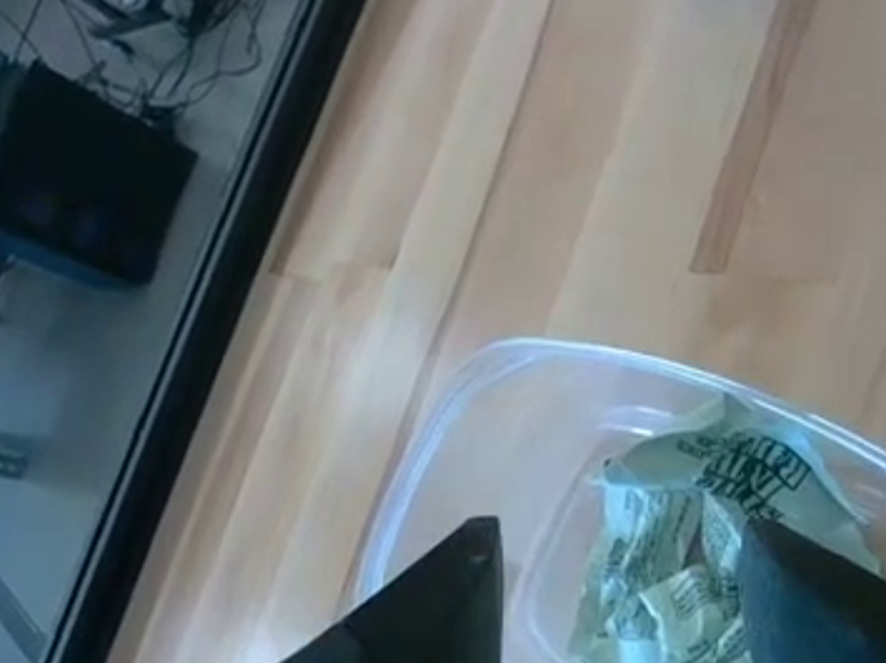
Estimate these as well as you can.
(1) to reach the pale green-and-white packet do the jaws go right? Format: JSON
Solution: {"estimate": true}
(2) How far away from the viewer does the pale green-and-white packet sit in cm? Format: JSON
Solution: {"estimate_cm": 18.3}
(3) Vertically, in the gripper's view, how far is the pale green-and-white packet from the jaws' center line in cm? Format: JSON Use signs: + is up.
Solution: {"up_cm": -5.0}
